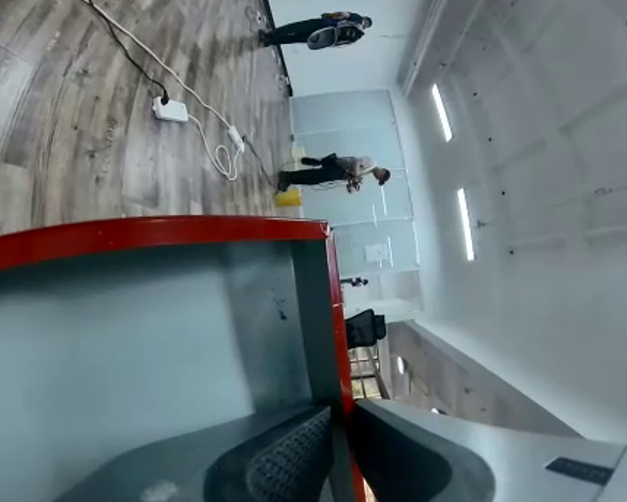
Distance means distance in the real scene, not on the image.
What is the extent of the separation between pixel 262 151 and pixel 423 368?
6106mm

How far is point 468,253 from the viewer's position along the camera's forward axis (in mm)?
3169

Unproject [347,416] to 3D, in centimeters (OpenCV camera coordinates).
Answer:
(1.4, 7.3, 8.0)

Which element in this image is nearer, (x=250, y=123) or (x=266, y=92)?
(x=250, y=123)

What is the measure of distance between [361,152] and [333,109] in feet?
4.062

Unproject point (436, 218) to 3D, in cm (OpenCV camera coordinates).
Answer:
(259.3, -76.3, 434.3)

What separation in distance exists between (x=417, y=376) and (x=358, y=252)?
387.2cm

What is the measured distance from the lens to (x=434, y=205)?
14.306 feet

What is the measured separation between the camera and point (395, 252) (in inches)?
173.87

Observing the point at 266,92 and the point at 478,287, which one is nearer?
the point at 266,92

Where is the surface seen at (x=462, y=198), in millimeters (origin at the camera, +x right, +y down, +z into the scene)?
(2459, -974, 3254)

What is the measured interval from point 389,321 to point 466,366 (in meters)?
2.190

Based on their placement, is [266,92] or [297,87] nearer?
[266,92]

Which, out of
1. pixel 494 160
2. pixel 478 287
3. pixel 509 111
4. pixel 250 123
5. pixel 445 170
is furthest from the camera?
pixel 445 170

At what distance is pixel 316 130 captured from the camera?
467.4 centimetres

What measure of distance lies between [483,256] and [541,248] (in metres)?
1.303

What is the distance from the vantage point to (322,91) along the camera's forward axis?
466.9 centimetres

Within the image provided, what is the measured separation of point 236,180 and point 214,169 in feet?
1.016

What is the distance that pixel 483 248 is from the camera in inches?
141.47

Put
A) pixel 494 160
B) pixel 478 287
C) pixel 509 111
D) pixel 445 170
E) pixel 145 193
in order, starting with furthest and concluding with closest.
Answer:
pixel 445 170
pixel 478 287
pixel 494 160
pixel 509 111
pixel 145 193

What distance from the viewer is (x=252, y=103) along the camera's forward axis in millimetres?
2165

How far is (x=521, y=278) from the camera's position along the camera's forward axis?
268.2cm

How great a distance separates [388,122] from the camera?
4555 millimetres
